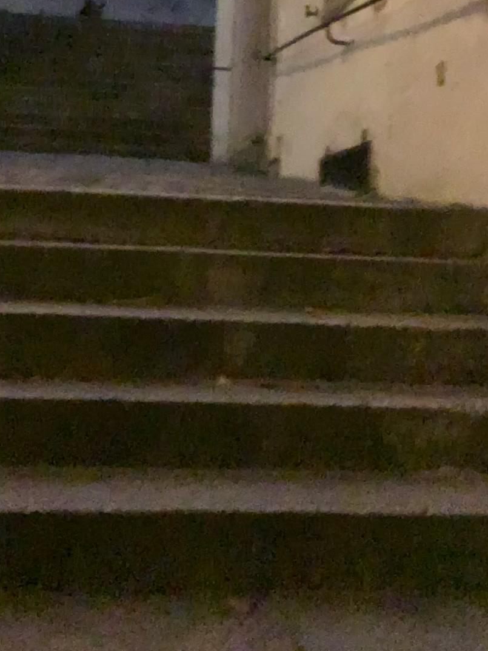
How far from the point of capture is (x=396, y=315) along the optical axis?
2.68m

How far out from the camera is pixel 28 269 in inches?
108

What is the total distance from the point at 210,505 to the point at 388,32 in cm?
281

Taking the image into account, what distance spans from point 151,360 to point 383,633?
941 mm

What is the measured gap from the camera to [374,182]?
4.24 meters

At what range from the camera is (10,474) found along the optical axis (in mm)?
2030

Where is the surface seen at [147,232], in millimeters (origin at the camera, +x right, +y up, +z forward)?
(-302, 288, 3019)

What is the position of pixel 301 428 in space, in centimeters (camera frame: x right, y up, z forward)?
(13, -24, 231)

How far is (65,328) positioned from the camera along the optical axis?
99.2 inches

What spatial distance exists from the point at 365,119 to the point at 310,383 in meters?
2.35

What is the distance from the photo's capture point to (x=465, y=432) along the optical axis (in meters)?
2.35

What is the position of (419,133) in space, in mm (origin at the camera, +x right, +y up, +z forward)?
(687, 750, 3753)

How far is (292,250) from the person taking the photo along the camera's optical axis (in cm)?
299

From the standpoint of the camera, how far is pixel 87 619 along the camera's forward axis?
175cm

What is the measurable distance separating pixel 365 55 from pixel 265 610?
10.5 feet

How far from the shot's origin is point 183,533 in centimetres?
198
